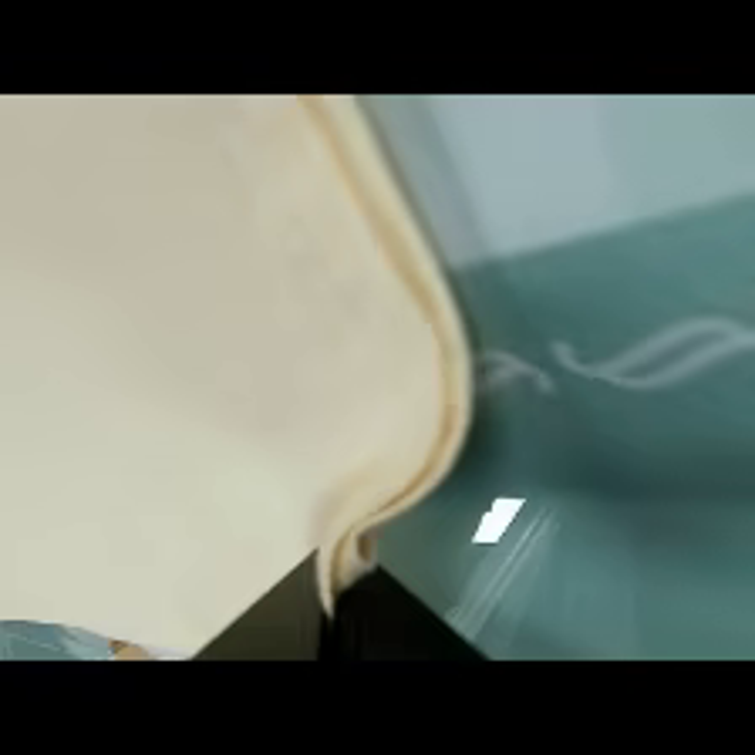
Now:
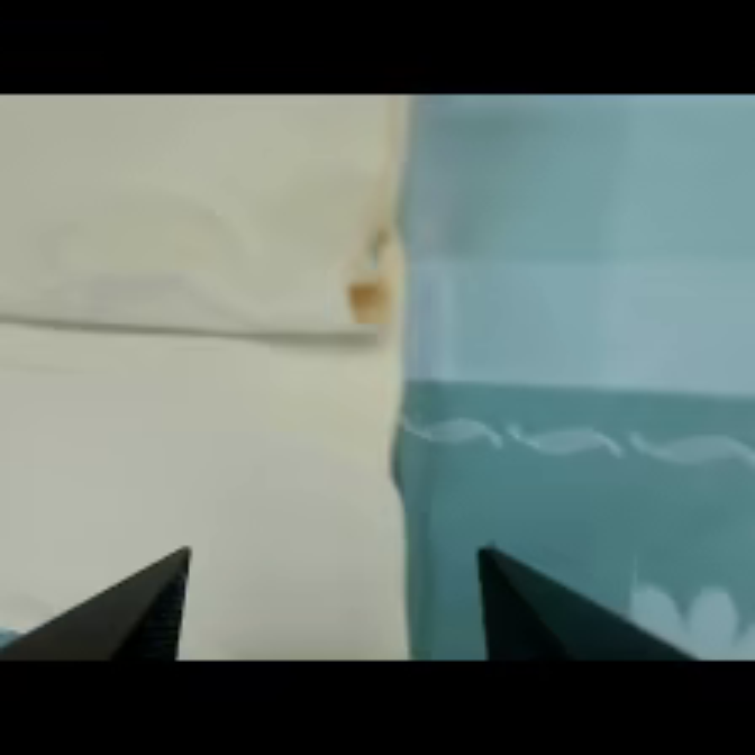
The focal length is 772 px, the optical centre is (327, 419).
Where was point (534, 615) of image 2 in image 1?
on the gripper
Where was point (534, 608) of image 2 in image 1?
on the gripper
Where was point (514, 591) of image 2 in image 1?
on the gripper
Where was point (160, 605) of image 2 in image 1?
on the gripper
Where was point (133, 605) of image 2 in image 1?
on the gripper
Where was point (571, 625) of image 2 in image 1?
on the gripper
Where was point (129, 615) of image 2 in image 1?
on the gripper
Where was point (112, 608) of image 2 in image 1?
on the gripper
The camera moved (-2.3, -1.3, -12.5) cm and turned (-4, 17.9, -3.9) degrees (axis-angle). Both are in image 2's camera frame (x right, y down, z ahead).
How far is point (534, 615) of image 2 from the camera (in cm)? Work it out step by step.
In image 1: it moves with the camera, so can't triangulate
Depth ≈ 15.8 cm
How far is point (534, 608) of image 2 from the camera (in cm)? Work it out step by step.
In image 1: it moves with the camera, so can't triangulate
Depth ≈ 15.8 cm
